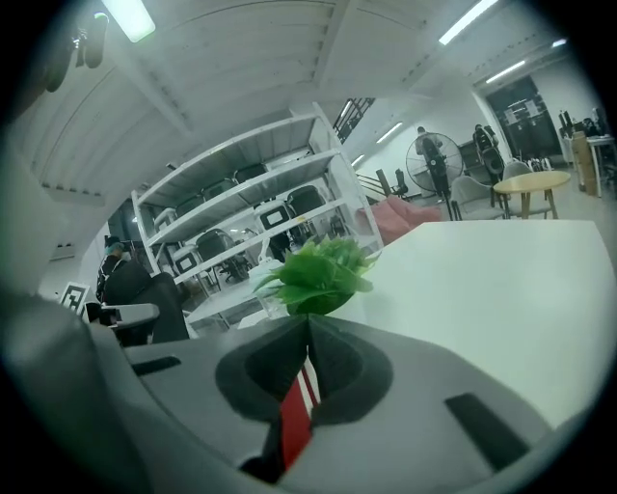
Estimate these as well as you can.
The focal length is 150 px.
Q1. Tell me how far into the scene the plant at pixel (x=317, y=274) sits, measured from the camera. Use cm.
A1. 14.0 cm

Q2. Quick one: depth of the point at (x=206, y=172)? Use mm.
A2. 1146 mm

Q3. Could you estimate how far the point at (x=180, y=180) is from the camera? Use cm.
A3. 101.6 cm

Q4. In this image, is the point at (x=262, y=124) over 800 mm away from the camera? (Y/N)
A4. Y

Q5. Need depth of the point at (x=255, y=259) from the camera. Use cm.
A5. 270.9 cm

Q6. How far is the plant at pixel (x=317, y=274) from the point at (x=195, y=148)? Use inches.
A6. 101.7 in

